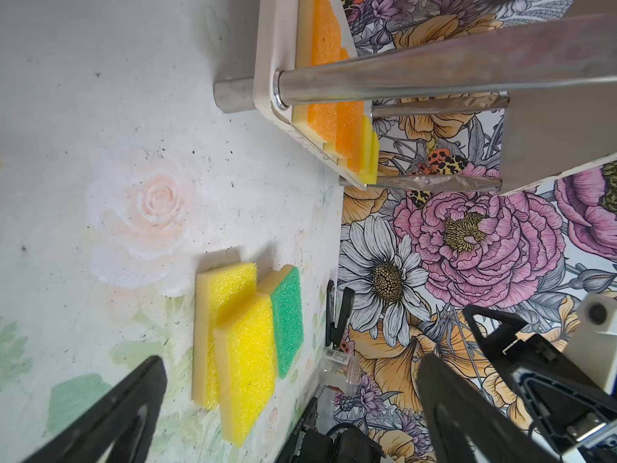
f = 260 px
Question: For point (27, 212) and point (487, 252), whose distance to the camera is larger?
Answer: Point (487, 252) is further.

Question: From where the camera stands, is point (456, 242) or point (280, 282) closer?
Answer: Pretty sure it's point (280, 282).

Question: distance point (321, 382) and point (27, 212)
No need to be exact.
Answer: Somewhere around 638mm.

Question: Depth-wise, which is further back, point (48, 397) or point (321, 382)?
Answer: I think point (321, 382).

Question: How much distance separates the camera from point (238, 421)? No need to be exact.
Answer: About 239mm from the camera.

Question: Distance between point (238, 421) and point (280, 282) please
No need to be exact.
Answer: About 130mm, straight-line.

